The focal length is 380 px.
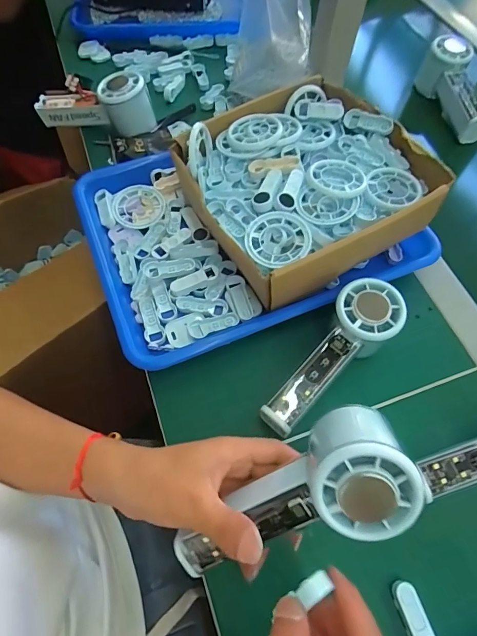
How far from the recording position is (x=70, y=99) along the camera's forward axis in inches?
19.21

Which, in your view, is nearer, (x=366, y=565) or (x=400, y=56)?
(x=366, y=565)

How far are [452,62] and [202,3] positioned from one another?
391 mm

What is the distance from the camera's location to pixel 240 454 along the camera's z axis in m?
0.257

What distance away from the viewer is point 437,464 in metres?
0.292

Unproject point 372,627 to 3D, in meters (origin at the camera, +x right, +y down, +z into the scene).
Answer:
(0.065, 0.149, 0.185)

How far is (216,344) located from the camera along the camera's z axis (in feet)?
1.127

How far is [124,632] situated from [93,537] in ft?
0.251

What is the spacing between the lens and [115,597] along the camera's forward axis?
32.6 cm

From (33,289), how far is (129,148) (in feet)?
1.153

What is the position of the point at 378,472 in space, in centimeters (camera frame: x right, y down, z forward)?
(7.3, 8.1, 20.1)

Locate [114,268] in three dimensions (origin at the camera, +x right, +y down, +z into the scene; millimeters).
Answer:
(-127, -50, 391)

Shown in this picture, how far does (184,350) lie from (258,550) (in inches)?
6.79

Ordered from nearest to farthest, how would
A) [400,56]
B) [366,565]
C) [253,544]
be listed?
[253,544], [366,565], [400,56]

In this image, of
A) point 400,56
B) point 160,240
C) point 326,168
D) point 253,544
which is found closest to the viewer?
point 253,544

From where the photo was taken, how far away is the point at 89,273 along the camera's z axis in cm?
68.7

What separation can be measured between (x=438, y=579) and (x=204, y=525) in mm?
226

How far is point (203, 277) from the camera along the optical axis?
382 millimetres

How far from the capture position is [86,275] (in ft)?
2.257

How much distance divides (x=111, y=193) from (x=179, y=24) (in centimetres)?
32.9

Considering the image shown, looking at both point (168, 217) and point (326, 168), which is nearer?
point (326, 168)

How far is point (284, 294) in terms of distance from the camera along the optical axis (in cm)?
34.8

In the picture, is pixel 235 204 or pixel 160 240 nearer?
pixel 235 204
